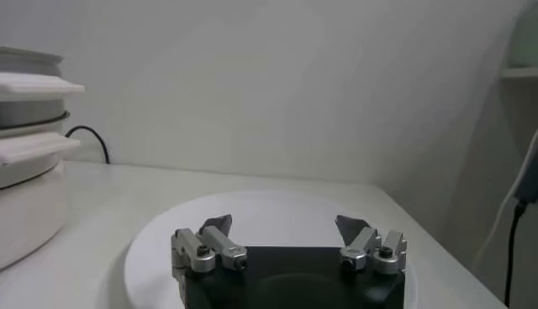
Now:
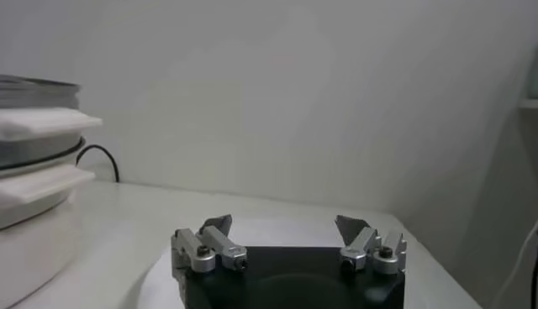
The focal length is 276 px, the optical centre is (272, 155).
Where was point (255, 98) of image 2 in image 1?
[242, 74]
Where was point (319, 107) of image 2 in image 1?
[306, 82]
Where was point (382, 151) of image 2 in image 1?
[368, 124]
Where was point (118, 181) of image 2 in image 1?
[107, 163]
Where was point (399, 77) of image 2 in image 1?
[384, 49]
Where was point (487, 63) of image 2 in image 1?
[469, 33]
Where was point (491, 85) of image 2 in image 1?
[473, 55]
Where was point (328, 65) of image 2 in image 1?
[313, 38]
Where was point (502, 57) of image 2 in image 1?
[484, 27]
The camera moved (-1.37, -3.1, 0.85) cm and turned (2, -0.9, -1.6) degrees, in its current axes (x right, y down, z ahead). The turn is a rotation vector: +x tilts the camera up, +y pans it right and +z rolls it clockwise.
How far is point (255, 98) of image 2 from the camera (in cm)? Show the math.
Same point in image 1: (242, 74)
Lens distortion: small
With the camera's turn undone = (242, 74) rotated by (-2, 0.9, 1.6) degrees = (249, 84)
Parallax in y = 84 - 98 = -14 px
Pixels from centre = 84 - 155 = -71 px
Depth = (focal length * move down - pixels from centre * move ahead) / parallax = (276 * (-3.1) - (-71) * 0.85) / (-14) = (-855.6 - (-60.35)) / (-14) = -795.25 / (-14) = 56.8 cm
